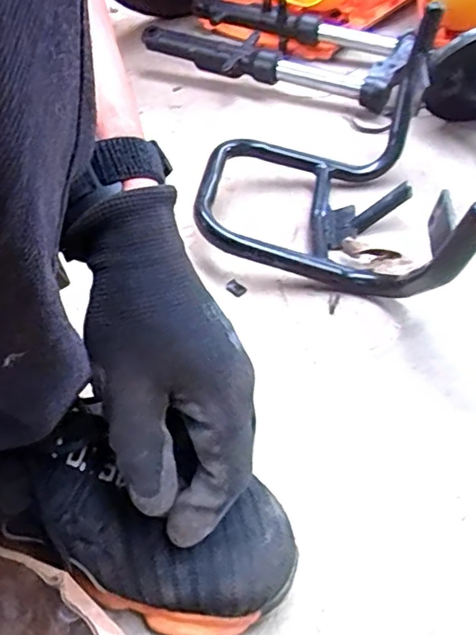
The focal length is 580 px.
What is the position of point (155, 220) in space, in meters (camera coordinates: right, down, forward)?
(-0.038, -0.045, 0.266)

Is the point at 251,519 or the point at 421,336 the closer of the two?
the point at 251,519

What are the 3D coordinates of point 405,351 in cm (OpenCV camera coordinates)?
(13.0, 2.5, 46.7)

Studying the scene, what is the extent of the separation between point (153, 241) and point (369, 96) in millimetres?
580

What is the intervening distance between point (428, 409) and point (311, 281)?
0.144m

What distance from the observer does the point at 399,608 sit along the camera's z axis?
343 mm

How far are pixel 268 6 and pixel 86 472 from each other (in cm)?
79.4

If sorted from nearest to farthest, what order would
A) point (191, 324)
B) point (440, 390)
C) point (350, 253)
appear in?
1. point (191, 324)
2. point (440, 390)
3. point (350, 253)

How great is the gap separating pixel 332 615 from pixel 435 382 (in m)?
0.185

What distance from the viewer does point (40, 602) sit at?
1.010 ft

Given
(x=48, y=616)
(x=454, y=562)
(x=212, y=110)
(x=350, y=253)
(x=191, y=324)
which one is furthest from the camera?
(x=212, y=110)

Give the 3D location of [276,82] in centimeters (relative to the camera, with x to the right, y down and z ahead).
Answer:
(5.2, -31.7, 76.8)

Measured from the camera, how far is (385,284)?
0.488 m

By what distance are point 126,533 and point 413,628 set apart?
0.165 meters

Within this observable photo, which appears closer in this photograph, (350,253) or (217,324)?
(217,324)

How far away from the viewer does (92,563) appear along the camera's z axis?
1.018 feet

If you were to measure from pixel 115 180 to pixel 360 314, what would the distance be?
292 millimetres

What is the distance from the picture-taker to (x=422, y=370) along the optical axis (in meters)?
0.456

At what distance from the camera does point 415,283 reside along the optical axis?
458 mm

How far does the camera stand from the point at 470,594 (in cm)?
34.8

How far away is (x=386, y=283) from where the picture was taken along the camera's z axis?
0.488 metres

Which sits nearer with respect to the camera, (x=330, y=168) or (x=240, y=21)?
(x=330, y=168)

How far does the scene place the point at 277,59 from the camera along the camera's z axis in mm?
754
